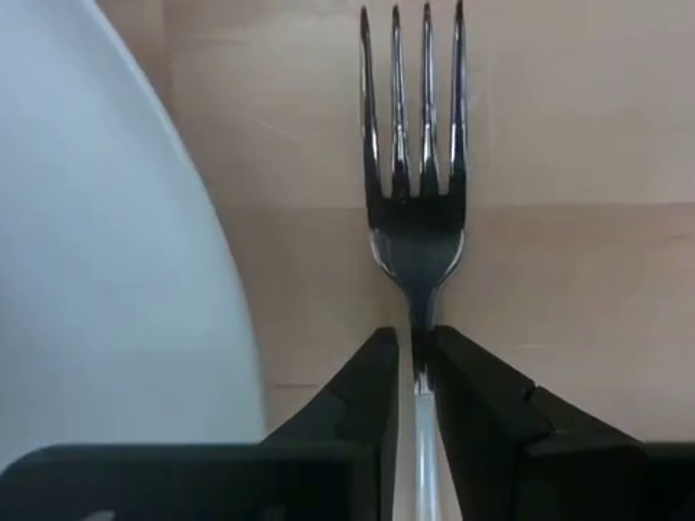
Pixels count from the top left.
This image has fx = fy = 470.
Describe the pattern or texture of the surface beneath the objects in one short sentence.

The surface is light wood with visible seams between its boards.

In the actual world, the fork located at 417,238 is how far from point 103,361? Answer in cm. Answer in JSON.

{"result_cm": 8.0}

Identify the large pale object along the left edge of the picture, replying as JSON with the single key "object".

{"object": "plate"}

For this image, determine the depth of point 146,36. Answer in cm. Answer in JSON.

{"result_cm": 10.0}

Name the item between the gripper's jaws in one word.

Fork

What is the Euclidean distance between point 649,71 and point 122,122? Answer in cm. Answer in JSON.

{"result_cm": 10.9}

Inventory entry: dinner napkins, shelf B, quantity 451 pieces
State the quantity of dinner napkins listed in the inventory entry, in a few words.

451 pieces

